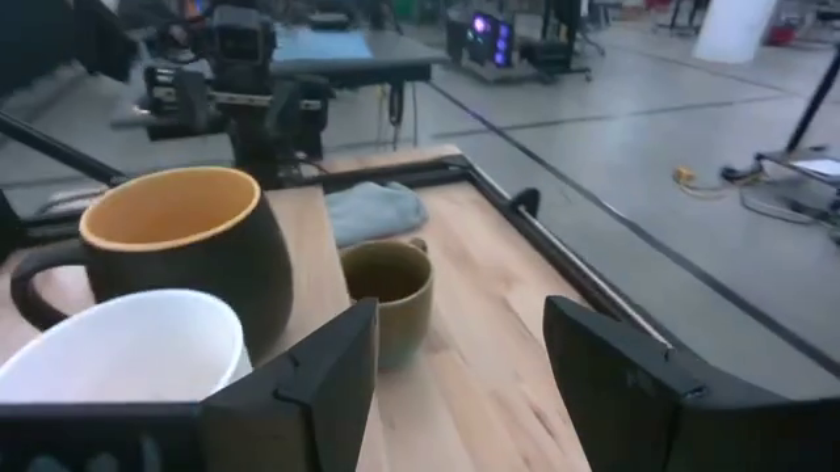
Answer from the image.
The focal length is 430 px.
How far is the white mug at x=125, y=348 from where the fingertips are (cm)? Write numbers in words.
Sixteen centimetres.

